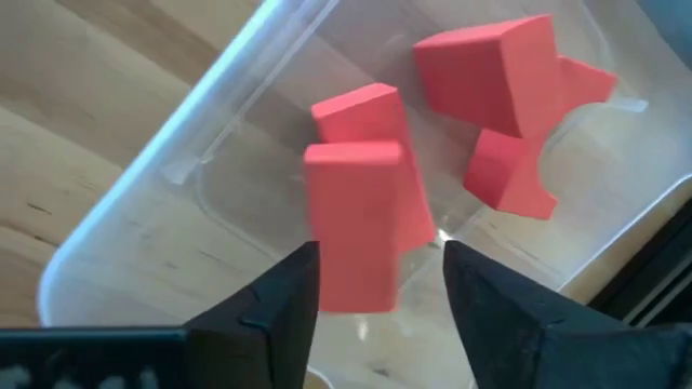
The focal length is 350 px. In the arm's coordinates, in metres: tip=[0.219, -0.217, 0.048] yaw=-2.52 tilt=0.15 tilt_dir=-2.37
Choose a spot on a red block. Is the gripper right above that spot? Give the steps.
Red block: at (357, 220)
Going straight down, the gripper lands at: (381, 244)
Offset right in the picture ~ -0.008 m
Offset up in the picture ~ 0.008 m
Picture right, in the arm's axes = (cos(yaw), sin(yaw)) = (cos(-2.52), sin(-2.52)) = (-0.813, -0.582)
Picture up, in the arm's axes = (-sin(yaw), cos(yaw)) = (0.582, -0.813)
Move = offset right * picture right + offset up * picture up = -0.008 * (-0.813, -0.582) + 0.008 * (0.582, -0.813) = (0.011, -0.002) m
Goal = tip + move = (0.219, -0.217) + (0.011, -0.002) = (0.230, -0.219) m
Distance to move = sqrt(0.011**2 + (-0.002)**2) = 0.011 m
Lined up (within 0.02 m)? 0.011 < 0.02, so yes
